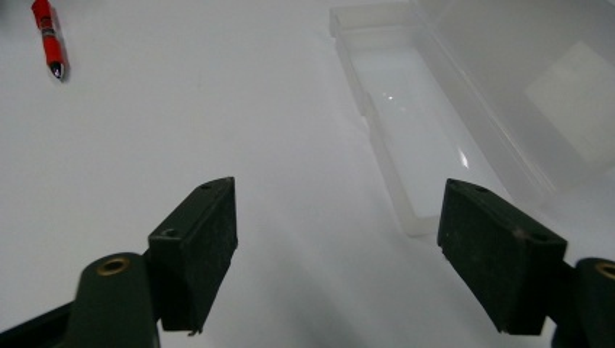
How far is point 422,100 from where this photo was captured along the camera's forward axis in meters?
0.23

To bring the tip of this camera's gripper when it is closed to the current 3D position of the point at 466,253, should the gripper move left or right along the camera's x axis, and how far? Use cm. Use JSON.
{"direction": "right", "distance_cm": 3.5}

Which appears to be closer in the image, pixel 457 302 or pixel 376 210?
pixel 457 302

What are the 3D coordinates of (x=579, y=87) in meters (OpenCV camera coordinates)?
(0.203, -0.064, 0.233)

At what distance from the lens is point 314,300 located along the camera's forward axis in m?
0.15

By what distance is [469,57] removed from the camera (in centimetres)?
25.8

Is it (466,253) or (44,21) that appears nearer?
(466,253)

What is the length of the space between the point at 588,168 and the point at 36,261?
12.32 inches

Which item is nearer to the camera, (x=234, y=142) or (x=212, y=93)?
(x=234, y=142)

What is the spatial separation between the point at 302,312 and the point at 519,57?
26.4 centimetres

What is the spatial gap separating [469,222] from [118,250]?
0.16 m

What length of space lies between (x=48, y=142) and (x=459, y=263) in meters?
0.25

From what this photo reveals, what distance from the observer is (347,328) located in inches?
5.47

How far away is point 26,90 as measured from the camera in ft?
0.80

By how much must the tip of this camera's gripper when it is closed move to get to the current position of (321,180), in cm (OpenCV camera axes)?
(0.0, -0.3, 7.4)

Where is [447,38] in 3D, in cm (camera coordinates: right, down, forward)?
(12.3, -11.9, 27.5)

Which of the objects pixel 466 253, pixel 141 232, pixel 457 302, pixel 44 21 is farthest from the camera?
pixel 44 21

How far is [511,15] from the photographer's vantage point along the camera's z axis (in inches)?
11.68

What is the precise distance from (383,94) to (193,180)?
14.5 cm

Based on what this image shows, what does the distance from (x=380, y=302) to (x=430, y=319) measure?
0.02 metres

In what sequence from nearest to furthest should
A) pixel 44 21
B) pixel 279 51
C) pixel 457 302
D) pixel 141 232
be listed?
pixel 457 302 → pixel 141 232 → pixel 279 51 → pixel 44 21

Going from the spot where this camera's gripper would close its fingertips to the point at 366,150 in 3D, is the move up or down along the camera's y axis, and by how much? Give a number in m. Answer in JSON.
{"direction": "up", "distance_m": 0.022}

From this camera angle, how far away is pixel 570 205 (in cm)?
17.4

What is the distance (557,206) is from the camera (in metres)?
0.17

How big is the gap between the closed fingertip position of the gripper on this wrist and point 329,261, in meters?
0.06

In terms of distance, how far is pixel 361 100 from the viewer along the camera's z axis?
0.726 ft

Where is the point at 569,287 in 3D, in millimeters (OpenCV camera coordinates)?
(53, 23, 63)
